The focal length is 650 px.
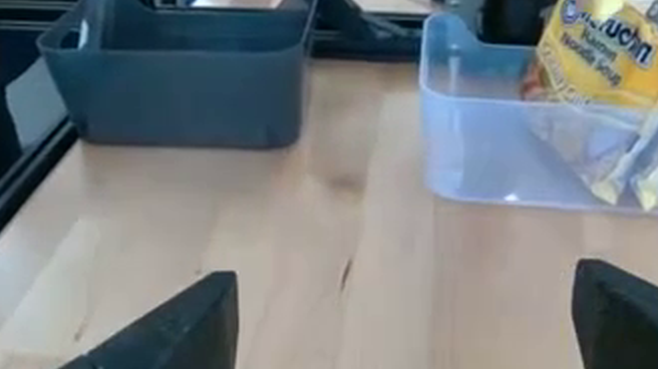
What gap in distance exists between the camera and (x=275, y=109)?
0.475 meters

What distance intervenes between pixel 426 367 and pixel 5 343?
0.221 m

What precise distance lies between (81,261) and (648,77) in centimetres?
35.1

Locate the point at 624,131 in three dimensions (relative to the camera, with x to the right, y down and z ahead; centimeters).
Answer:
(17.1, -3.1, 37.8)

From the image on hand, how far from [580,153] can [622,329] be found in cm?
33.4

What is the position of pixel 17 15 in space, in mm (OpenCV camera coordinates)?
(-323, -175, 681)

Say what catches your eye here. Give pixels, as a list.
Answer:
- clear bin (556,137)

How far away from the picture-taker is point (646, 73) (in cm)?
37.3

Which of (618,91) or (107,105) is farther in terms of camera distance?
(107,105)

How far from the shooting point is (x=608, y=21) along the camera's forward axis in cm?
39.2

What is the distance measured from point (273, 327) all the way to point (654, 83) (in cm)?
25.4

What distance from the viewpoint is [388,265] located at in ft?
1.270

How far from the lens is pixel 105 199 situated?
450mm

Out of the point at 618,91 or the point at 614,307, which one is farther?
the point at 618,91

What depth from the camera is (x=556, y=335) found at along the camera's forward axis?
0.341 metres

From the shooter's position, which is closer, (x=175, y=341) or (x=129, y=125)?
(x=175, y=341)

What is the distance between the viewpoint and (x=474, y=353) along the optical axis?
0.332 m

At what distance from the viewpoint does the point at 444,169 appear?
16.80 inches
